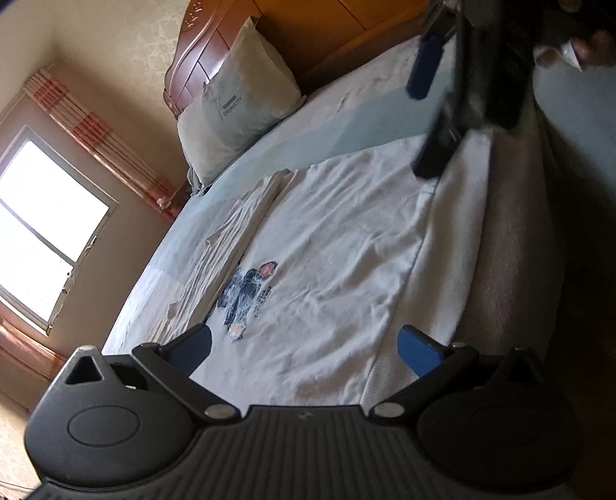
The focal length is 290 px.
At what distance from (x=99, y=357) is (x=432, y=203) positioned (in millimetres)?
232

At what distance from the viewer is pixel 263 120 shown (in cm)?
87.1

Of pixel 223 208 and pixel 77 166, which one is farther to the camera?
pixel 77 166

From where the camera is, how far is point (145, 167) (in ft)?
7.204

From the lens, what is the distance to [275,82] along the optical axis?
0.772 metres

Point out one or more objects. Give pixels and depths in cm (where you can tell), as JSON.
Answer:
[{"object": "white pillow", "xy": [235, 115], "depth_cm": 87.8}, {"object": "wooden headboard", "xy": [308, 34], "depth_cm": 68.8}, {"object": "long strip", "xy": [235, 230]}, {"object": "bed", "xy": [346, 112], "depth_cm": 50.0}, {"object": "white T-shirt", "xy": [330, 246], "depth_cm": 28.4}, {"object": "bright window", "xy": [42, 234]}]

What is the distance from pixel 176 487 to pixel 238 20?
1.207 m

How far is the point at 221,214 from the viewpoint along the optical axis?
26.93 inches

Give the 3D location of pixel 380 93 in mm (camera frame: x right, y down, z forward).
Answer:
(135, -296, 440)

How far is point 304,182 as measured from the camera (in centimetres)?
42.3

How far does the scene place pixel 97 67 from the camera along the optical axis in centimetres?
151.7

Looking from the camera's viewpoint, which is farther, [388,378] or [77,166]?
[77,166]

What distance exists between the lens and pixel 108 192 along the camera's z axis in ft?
7.013

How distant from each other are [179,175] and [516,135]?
2733 millimetres

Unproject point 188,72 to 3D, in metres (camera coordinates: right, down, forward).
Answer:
(-0.613, -0.985, 1.191)

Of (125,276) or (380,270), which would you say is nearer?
(380,270)

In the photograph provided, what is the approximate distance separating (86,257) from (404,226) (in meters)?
2.736

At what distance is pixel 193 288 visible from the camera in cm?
50.1
